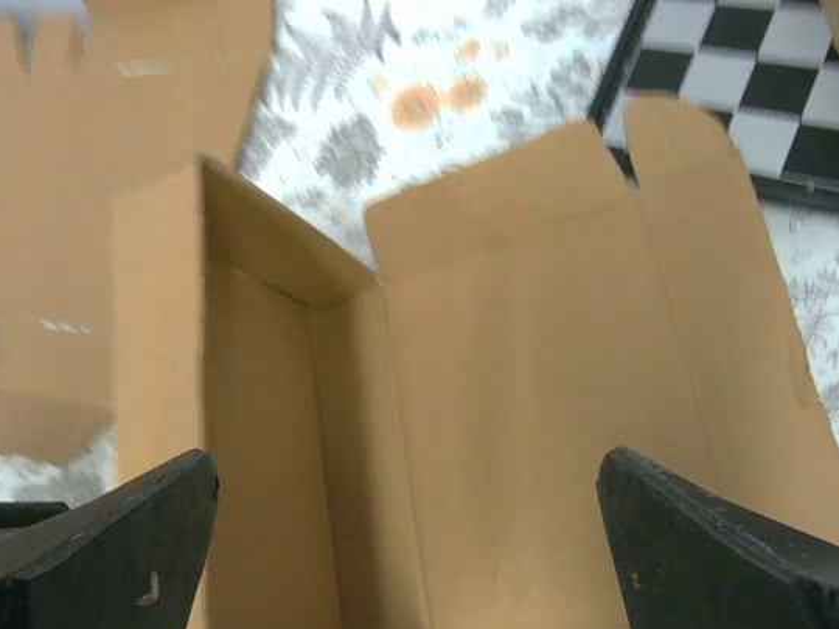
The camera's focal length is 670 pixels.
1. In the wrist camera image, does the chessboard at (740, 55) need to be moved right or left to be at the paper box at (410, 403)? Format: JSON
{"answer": "left"}
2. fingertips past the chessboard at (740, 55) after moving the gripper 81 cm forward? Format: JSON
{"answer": true}
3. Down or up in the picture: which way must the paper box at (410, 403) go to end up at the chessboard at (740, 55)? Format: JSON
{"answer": "up"}
